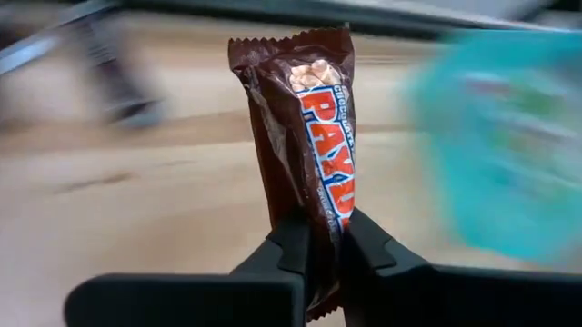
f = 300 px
**The brown candy bar at (305,118) is it farther from camera than pixel (550,59)?**
No

**From where this photo was taken, how far away is the wrapper at (324,222)? Answer in centimetres.**
Approximately 8.3 cm.

**Distance of pixel (550,59) relative to pixel (215,175)? Answer in centimetres.**
That's roughly 42.4 cm.

**Depth estimate for pixel (215,175), please. Answer in centimetres.**
I'd say 19.9 cm.

**How far does the camera sit from pixel (170,90)? Answer in centimetres.**
Around 19.9 cm.

**Q: distance between the wrapper at (324,222) and the brown candy bar at (305,118)? Answer in centimetres.**
Around 3.0 cm, point to point.

